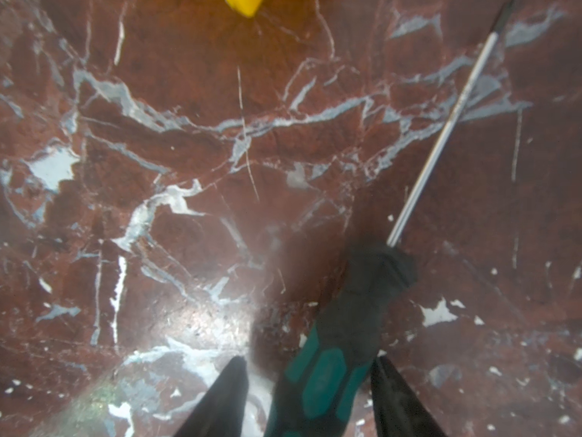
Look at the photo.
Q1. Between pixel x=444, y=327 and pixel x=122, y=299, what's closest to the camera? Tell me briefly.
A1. Pixel x=444, y=327, by the look of it.

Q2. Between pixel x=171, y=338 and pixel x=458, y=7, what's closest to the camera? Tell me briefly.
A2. Pixel x=458, y=7, by the look of it.

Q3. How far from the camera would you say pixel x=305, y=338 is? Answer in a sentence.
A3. It's about 10.2 centimeters away.

